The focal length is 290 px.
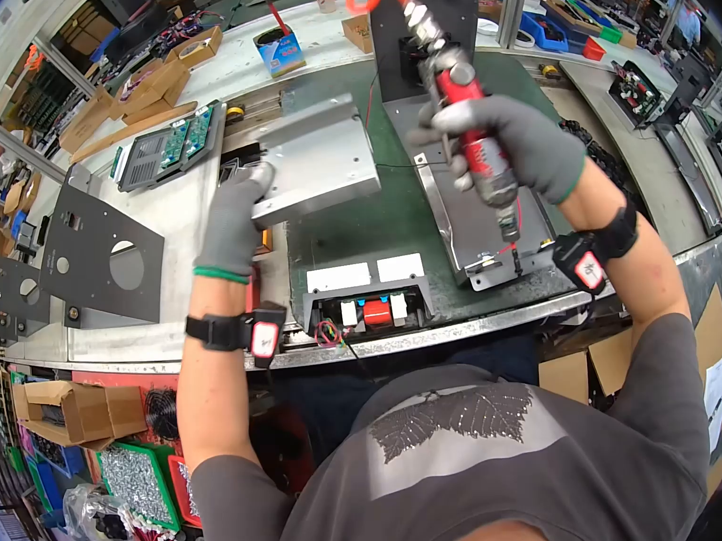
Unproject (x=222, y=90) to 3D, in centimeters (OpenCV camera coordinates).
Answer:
(-37.0, -49.1, 60.6)

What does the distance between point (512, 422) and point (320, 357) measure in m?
0.270

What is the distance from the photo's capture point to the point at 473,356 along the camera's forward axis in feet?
1.760

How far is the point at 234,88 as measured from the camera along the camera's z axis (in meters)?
0.599

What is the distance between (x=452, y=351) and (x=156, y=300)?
0.589 m

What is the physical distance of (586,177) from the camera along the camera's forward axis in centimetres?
17.8

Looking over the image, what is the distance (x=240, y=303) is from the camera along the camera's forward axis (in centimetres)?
28.0

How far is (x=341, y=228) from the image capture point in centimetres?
44.2

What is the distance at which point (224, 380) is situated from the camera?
24.7 cm

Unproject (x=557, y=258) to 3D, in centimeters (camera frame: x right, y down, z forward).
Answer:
(17.6, -1.1, 21.6)

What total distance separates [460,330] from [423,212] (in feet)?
0.614

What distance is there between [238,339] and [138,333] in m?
0.379

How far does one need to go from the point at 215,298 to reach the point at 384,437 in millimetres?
210

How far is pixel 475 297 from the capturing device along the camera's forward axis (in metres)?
0.392

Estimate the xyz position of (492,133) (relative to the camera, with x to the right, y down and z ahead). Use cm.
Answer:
(10.9, -11.3, 20.2)

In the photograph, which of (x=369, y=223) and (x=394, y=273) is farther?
(x=369, y=223)

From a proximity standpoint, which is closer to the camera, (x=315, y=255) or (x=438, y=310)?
(x=438, y=310)

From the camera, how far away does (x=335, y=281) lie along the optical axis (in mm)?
305

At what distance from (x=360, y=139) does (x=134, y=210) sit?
60.9cm

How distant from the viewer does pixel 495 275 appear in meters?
0.325
